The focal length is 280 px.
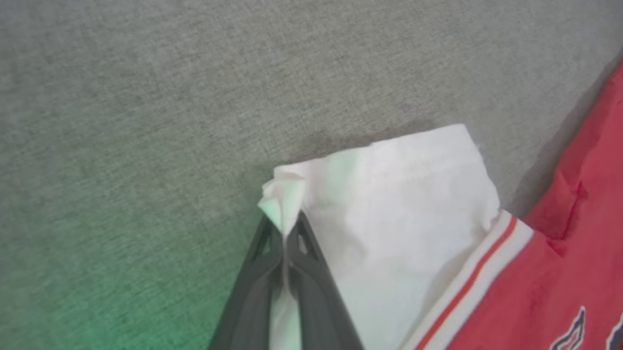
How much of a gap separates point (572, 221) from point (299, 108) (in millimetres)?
165

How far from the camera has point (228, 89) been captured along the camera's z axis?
0.110 metres

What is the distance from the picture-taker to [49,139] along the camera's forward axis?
8.7cm

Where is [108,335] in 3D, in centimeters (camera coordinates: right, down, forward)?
(-7.1, 5.7, 9.1)

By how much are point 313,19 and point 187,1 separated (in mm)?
55

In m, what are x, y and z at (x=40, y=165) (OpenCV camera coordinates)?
(-0.092, -0.003, 0.086)

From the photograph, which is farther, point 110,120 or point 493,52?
point 493,52

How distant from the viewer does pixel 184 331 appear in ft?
0.329

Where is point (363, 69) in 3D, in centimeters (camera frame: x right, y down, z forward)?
(2.4, -5.0, 13.4)

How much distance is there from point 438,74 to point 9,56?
18.5cm

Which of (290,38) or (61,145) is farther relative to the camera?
(290,38)

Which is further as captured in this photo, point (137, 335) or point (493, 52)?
point (493, 52)

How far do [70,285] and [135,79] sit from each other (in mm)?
76

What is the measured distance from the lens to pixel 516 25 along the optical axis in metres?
0.181

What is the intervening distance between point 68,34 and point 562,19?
11.79 inches

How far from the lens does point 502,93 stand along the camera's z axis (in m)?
0.168

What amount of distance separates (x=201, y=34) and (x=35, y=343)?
0.126m

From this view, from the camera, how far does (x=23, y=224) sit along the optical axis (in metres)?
0.083

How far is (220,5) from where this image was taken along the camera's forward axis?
0.112 metres

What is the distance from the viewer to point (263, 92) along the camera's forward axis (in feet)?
0.378

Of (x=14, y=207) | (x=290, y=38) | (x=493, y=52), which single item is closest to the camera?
(x=14, y=207)

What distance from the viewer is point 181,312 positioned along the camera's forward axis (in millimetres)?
100

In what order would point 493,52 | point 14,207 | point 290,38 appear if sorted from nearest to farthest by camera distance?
point 14,207 → point 290,38 → point 493,52
